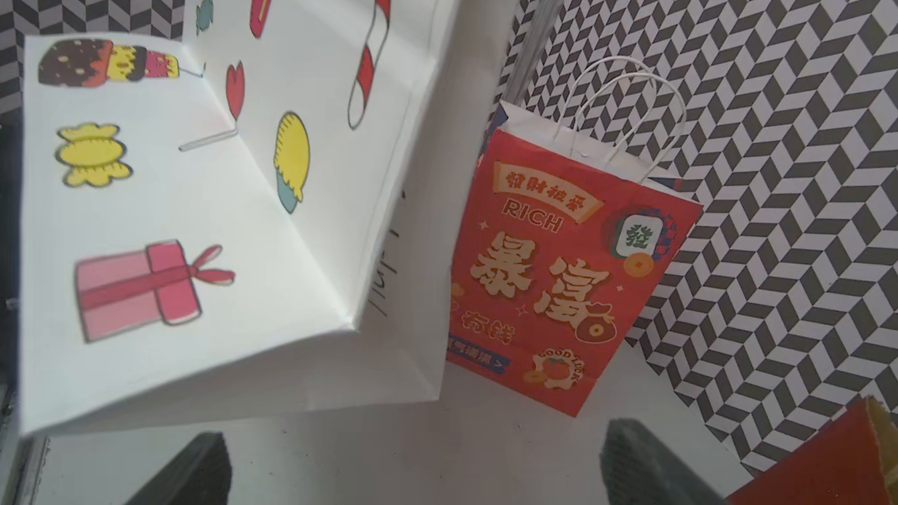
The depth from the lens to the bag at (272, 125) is 6.1 inches.
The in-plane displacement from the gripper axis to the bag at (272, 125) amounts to 1.8 inches left and 1.5 inches up.
